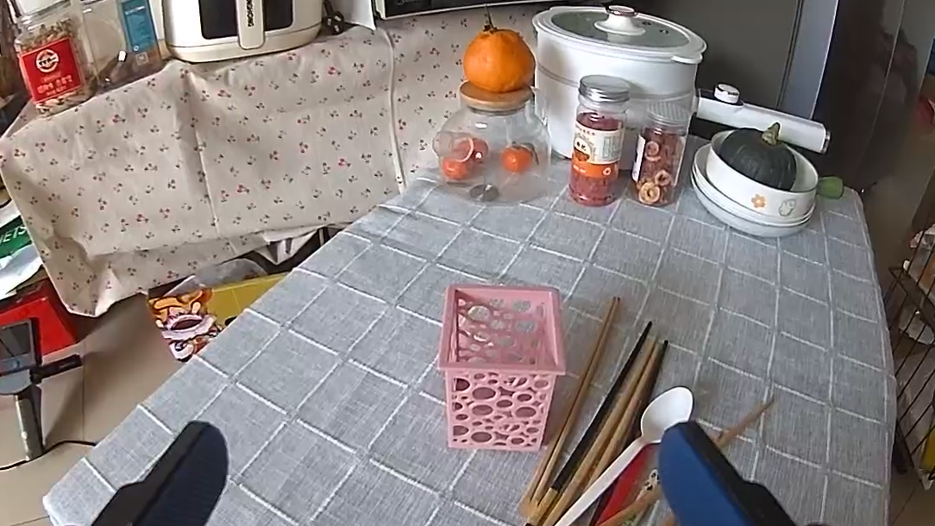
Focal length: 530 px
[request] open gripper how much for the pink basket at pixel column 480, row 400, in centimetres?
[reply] My estimate is 7.5cm.
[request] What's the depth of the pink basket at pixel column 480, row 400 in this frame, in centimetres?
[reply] The camera is 33.4cm from the pink basket at pixel column 480, row 400.
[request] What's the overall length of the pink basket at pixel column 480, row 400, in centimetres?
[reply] Estimated 11.6cm.
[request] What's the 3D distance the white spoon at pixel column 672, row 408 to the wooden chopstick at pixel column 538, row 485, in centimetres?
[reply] Approximately 12.3cm.
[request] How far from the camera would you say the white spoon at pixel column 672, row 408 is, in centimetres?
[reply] 37.5cm.
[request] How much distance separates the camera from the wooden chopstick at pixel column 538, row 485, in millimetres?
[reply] About 346mm.
